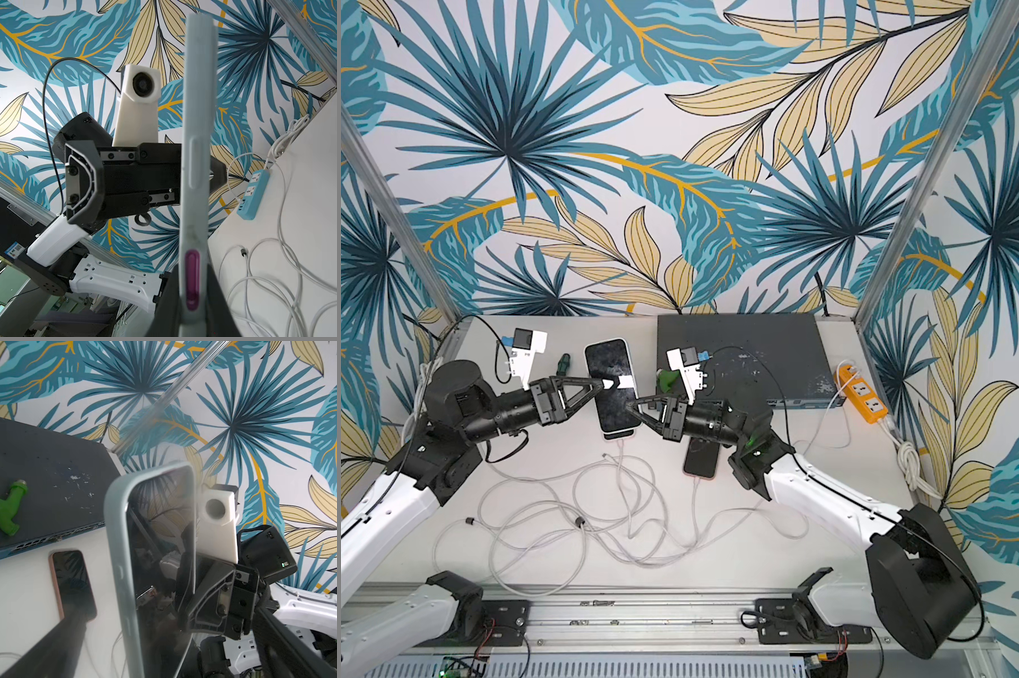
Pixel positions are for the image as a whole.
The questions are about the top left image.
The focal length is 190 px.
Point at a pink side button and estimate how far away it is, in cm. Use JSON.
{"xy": [193, 280], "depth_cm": 6.8}
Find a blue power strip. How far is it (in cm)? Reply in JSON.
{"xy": [252, 192], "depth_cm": 58.4}
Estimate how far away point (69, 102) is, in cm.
60.5
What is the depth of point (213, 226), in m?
0.77
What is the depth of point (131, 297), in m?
0.41
